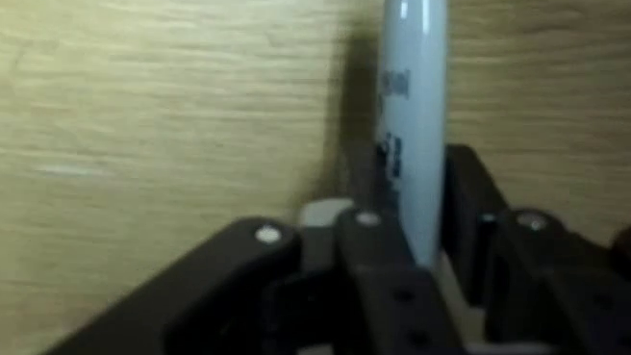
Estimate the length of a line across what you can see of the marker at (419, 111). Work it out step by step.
Real size: about 1.5 cm
Endpoints: (378, 110), (445, 112)
Apparent size = sqrt((445 - 378)^2 + (112 - 110)^2) = 67 px
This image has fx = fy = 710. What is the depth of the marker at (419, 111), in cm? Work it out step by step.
Depth = focal length * real size / apparent size = 710 * 1.5 / 67 = 15.9 cm
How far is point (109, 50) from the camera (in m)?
0.203
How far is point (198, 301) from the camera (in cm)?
10.2
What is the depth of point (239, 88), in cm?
20.8
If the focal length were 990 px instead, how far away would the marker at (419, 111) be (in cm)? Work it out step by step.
Depth = focal length * real size / apparent size = 990 * 1.5 / 67 = 22.2 cm
